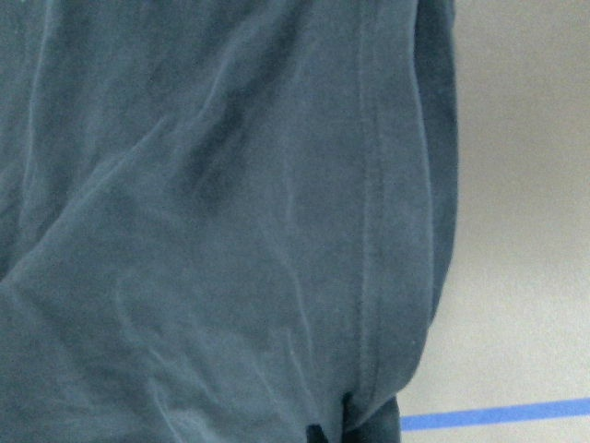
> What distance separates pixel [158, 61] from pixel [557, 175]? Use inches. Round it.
8 in
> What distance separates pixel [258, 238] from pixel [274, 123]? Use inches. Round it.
2 in
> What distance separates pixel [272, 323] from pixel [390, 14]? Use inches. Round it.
6 in
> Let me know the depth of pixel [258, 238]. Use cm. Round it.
22 cm
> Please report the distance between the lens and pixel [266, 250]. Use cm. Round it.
21 cm
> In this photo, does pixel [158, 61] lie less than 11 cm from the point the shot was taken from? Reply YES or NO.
NO
